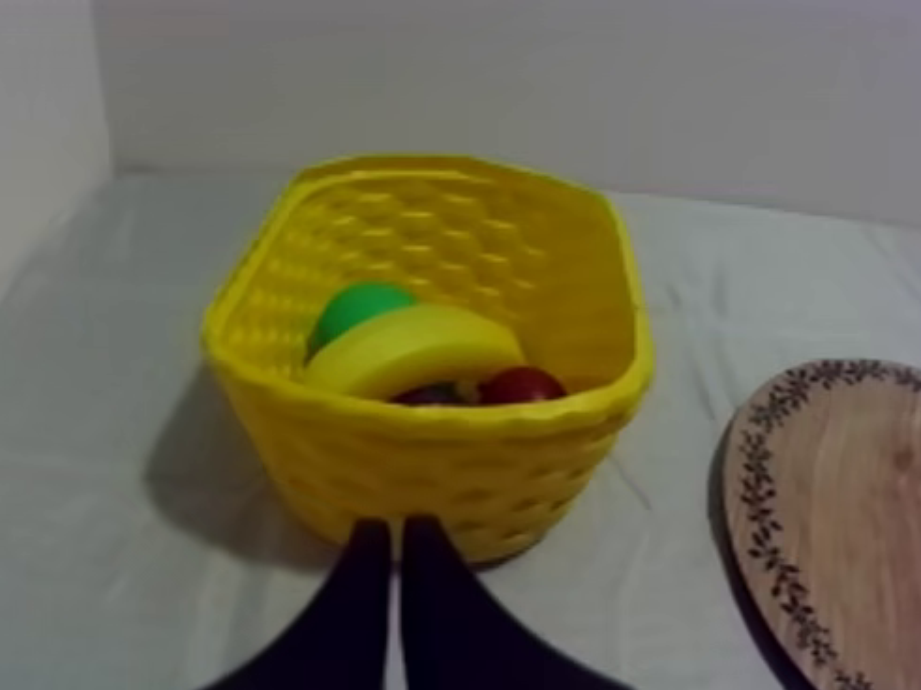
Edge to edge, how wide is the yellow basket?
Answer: 17.5 cm
